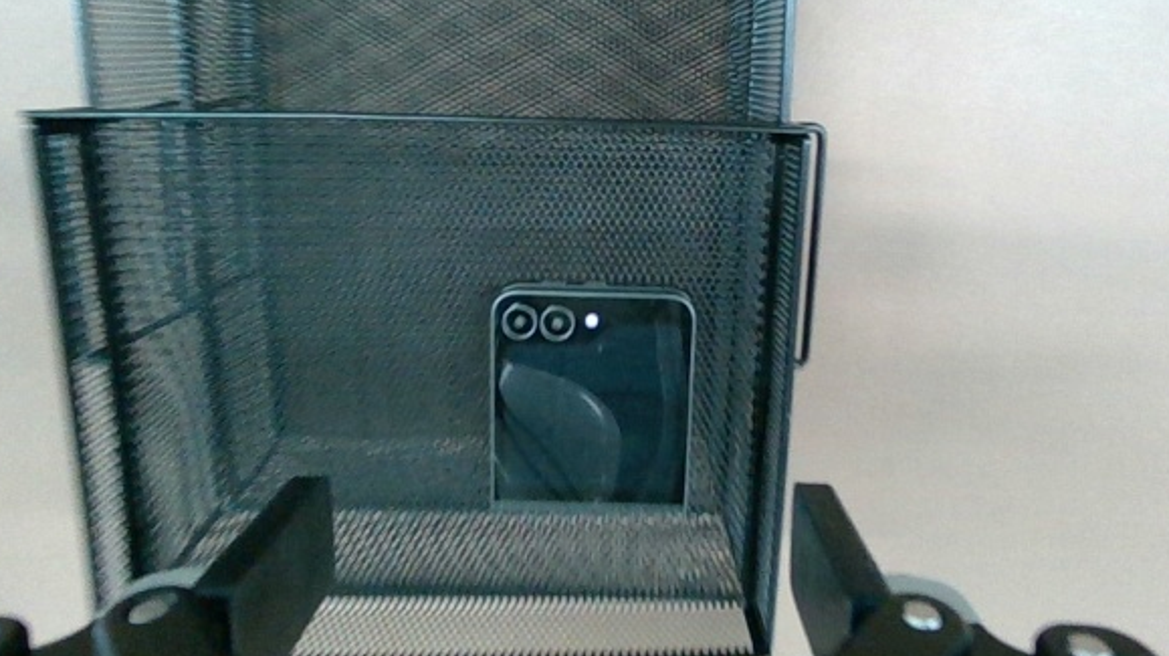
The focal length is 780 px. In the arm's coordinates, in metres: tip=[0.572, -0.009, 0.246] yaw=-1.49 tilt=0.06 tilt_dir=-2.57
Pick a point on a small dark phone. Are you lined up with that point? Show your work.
Small dark phone: at (590, 364)
Going straight down, the gripper lands at: (578, 337)
Gap right in the picture ≈ 0.004 m
Gap up in the picture ≈ -0.010 m
Picture right, in the arm's axes = (cos(yaw), sin(yaw)) = (cos(-1.49), sin(-1.49)) = (0.081, -0.997)
Picture up, in the arm's axes = (-sin(yaw), cos(yaw)) = (0.997, 0.081)
Move = gap right × picture right + gap up × picture up = 0.004 × (0.081, -0.997) + (-0.010) × (0.997, 0.081) = (-0.010, -0.005) m
New position = tip + move = (0.572, -0.009) + (-0.010, -0.005) = (0.562, -0.014) m
Length of the move = √((-0.010)² + (-0.005)²) = 0.011 m
Lined up (within 0.02 m)? 0.011 < 0.02, so yes
